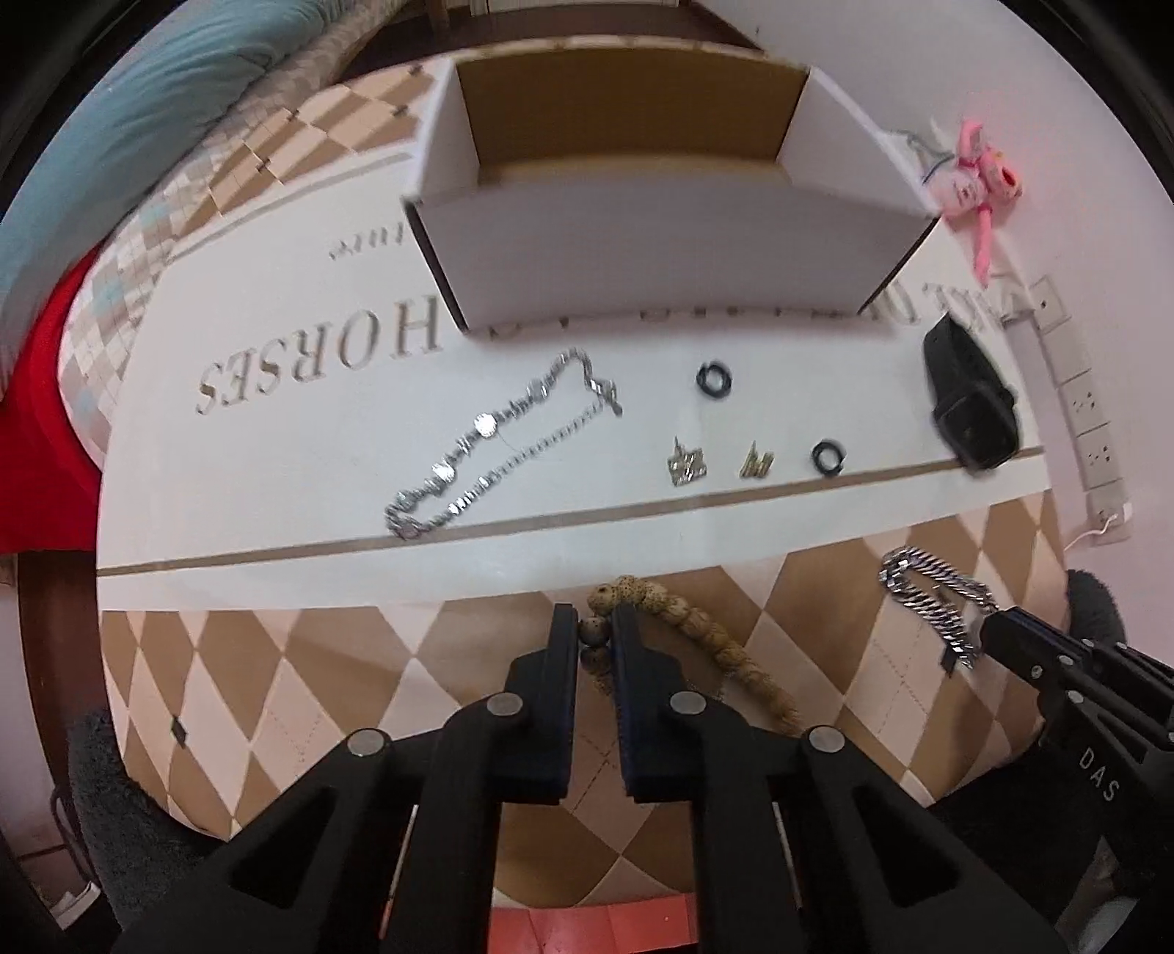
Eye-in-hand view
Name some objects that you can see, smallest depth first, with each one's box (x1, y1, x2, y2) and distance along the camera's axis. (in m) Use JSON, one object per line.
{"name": "white cardboard box", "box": [406, 41, 937, 330], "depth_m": 0.098}
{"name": "silver chain bracelet", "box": [879, 547, 999, 669], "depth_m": 0.142}
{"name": "gold earring", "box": [740, 442, 775, 479], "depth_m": 0.154}

